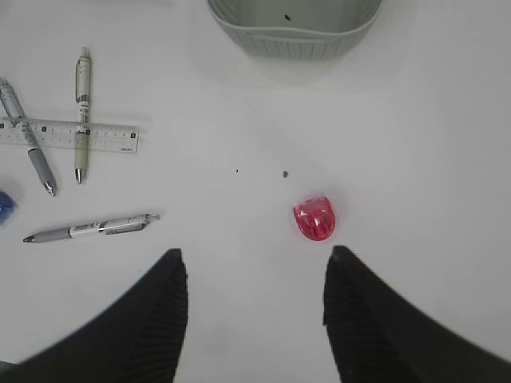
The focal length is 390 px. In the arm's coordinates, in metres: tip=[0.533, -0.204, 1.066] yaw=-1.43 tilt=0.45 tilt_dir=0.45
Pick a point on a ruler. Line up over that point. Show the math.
Ruler: at (120, 139)
Going straight down, the gripper lands at: (287, 200)
Gap right in the image ≈ -0.178 m
Gap up in the image ≈ 0.065 m
Image right, in the arm's axes = (cos(yaw), sin(yaw)) = (cos(-1.43), sin(-1.43)) = (0.140, -0.990)
Image up, in the arm's axes = (-sin(yaw), cos(yaw)) = (0.990, 0.140)
Move = gap right × image right + gap up × image up = -0.178 × (0.140, -0.990) + 0.065 × (0.990, 0.140) = (0.039, 0.185) m
Goal = tip + move = (0.533, -0.204) + (0.039, 0.185) = (0.572, -0.019) m
Distance to move = √(0.039² + 0.185²) = 0.189 m
Lined up before the move (within 0.02 m)? 0.189 ≥ 0.02, so no
